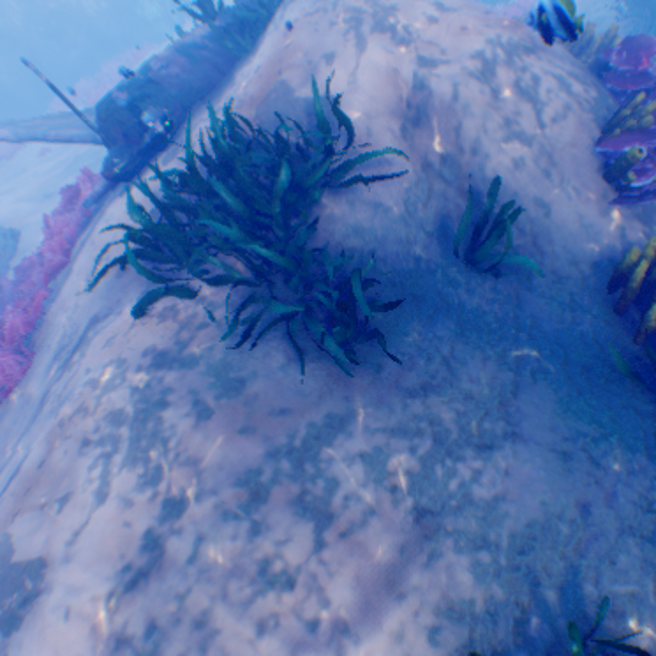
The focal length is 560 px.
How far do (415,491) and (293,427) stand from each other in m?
1.23

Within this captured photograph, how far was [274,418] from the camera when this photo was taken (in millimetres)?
5209

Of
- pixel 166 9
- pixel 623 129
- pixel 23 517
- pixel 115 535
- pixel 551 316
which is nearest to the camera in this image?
pixel 115 535

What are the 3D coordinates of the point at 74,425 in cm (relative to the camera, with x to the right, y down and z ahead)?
(-237, 95, 572)

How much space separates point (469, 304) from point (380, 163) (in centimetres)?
193

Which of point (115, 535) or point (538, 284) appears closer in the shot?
point (115, 535)

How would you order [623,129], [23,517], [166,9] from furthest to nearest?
1. [166,9]
2. [623,129]
3. [23,517]

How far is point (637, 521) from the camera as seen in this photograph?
447 centimetres

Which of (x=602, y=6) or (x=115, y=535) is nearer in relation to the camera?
(x=115, y=535)

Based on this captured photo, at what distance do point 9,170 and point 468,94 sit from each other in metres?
19.7

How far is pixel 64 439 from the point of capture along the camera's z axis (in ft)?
18.7

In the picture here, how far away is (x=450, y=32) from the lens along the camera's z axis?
6911 millimetres

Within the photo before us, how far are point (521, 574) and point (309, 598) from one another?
5.59ft

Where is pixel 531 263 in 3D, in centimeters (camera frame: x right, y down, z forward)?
(210, -65, 558)

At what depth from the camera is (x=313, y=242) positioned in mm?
6354

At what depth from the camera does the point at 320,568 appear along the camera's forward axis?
4.28m

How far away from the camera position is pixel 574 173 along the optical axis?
21.3 feet

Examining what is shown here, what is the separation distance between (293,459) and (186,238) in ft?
8.90

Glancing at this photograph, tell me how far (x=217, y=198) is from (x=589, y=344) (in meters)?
4.44

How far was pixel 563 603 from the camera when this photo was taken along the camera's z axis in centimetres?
419

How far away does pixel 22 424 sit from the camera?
297 inches

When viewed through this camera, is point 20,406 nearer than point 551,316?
No

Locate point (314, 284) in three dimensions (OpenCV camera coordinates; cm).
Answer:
(-10, -41, 563)
